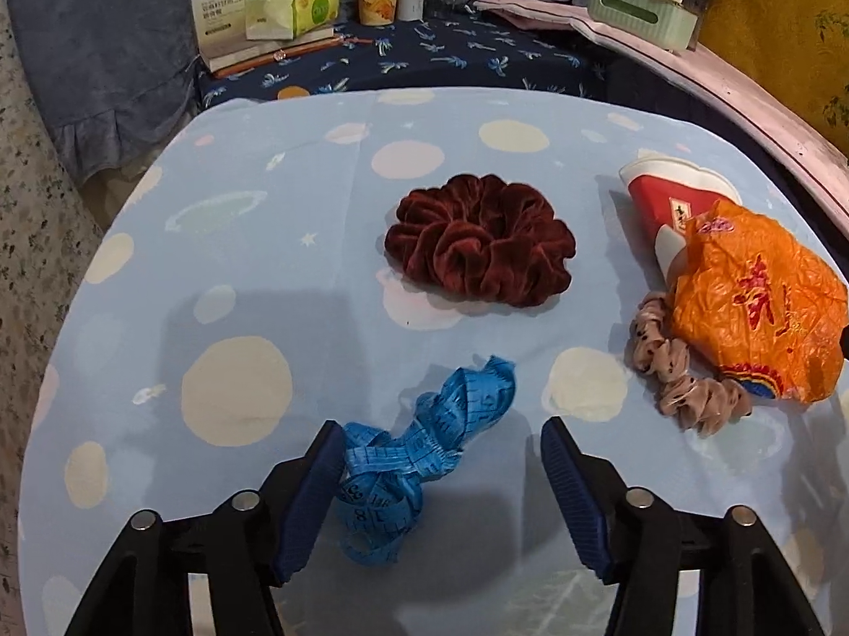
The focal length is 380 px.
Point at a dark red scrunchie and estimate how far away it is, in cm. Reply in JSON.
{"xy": [481, 247], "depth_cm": 14.7}
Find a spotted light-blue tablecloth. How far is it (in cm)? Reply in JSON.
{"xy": [255, 269], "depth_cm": 17.4}
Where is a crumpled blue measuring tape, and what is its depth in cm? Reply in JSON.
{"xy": [416, 461], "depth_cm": 11.0}
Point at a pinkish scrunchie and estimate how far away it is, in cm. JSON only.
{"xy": [682, 380], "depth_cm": 13.2}
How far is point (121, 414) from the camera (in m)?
0.125
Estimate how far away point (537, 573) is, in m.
0.101
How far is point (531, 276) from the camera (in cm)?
14.8
